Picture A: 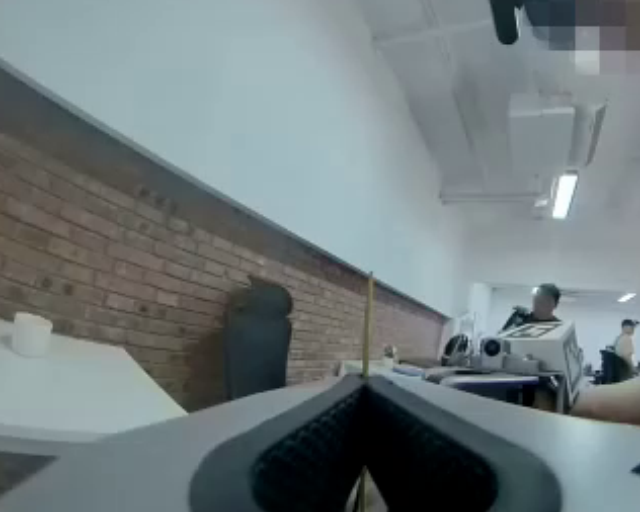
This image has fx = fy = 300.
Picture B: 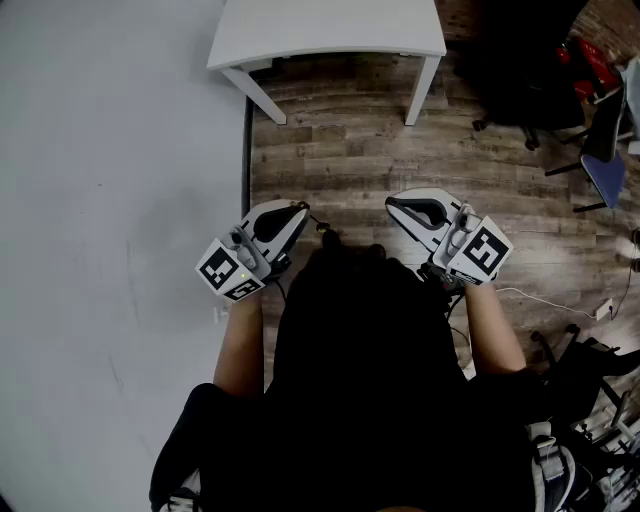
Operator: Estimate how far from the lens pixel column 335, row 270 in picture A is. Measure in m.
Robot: approximately 2.10 metres
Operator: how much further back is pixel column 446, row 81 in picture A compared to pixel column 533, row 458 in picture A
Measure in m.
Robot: approximately 2.17 metres
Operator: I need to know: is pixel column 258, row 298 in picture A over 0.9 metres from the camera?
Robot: yes
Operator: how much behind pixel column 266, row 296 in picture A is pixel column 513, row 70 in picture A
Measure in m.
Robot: approximately 0.48 metres
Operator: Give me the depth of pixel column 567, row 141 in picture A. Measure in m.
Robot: approximately 1.91 metres
